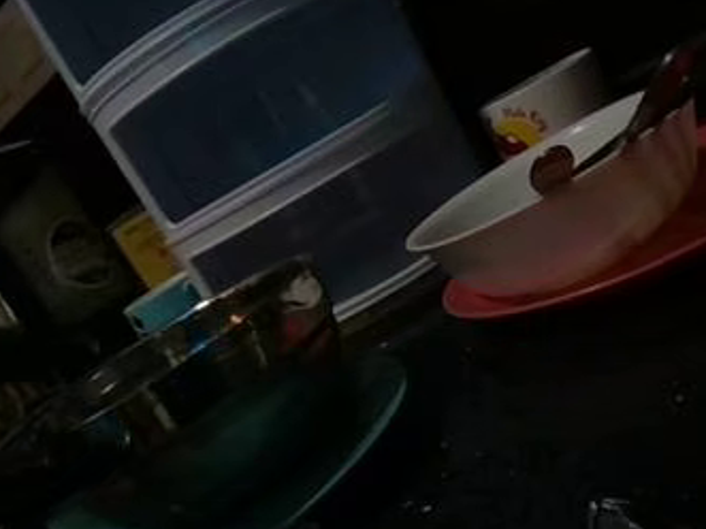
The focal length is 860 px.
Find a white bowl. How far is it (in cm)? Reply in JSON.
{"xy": [506, 239], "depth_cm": 36.7}
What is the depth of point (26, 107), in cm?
95.6
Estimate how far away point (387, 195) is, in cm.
56.0
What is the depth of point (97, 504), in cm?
31.7
